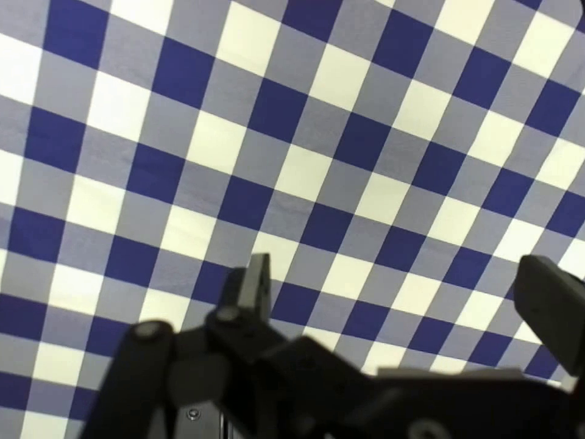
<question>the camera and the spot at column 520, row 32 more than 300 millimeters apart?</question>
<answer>Yes.</answer>
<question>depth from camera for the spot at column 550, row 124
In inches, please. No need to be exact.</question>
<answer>Looks like 16 inches.</answer>
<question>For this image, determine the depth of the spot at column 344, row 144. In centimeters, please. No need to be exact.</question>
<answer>40 centimeters.</answer>
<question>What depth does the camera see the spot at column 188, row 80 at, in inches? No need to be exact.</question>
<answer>14 inches or so.</answer>
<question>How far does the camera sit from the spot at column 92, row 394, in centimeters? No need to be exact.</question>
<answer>46 centimeters.</answer>
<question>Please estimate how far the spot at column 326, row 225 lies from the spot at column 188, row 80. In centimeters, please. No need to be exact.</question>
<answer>18 centimeters</answer>
